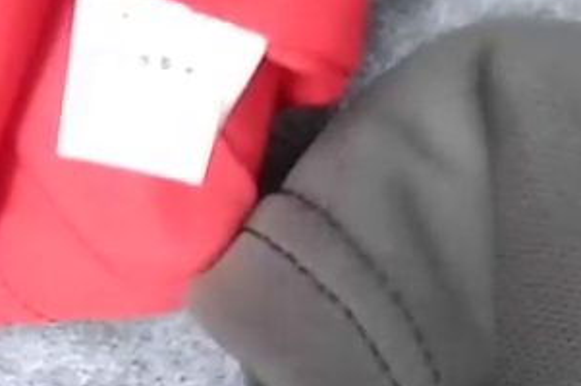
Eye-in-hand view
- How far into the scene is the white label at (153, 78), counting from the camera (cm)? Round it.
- around 8 cm
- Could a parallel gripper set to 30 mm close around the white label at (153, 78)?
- yep
